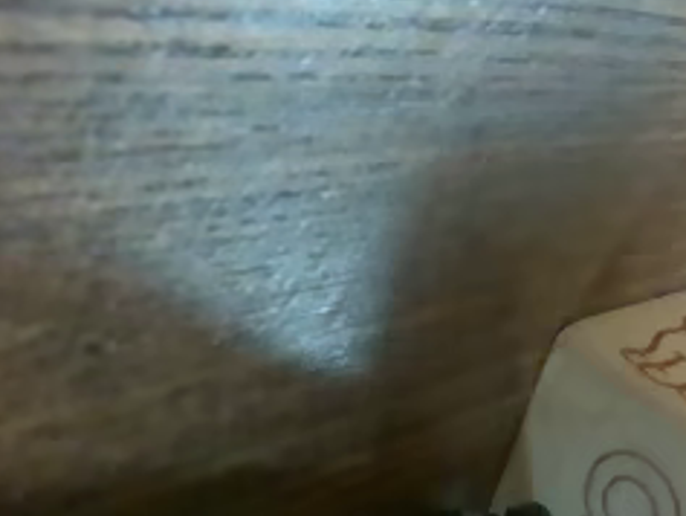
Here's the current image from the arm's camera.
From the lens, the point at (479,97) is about 0.069 m away.
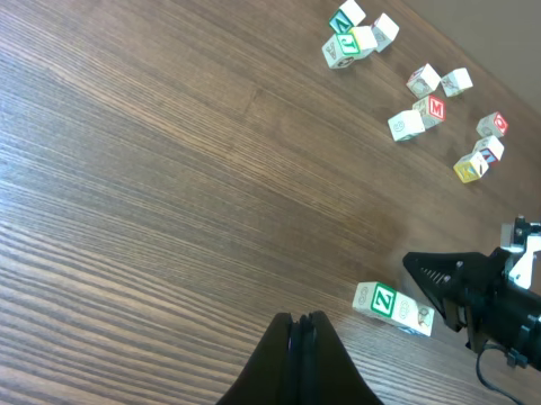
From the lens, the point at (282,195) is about 0.377 m away.
